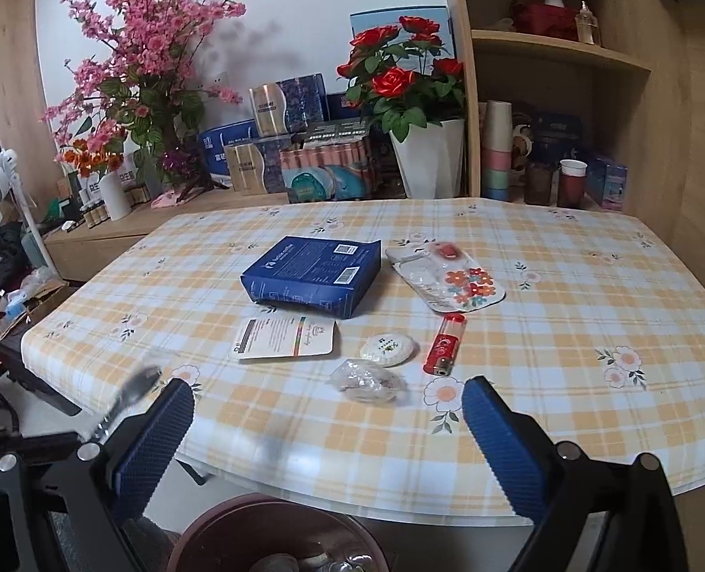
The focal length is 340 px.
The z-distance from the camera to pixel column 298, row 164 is 72cm.
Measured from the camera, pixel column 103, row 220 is 114cm away.
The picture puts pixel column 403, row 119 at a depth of 55cm.
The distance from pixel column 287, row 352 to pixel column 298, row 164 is 53cm.
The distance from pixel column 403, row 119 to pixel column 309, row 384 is 49cm.
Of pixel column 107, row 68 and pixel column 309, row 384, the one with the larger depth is pixel column 107, row 68.
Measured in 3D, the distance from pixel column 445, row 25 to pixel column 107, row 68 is 104cm.
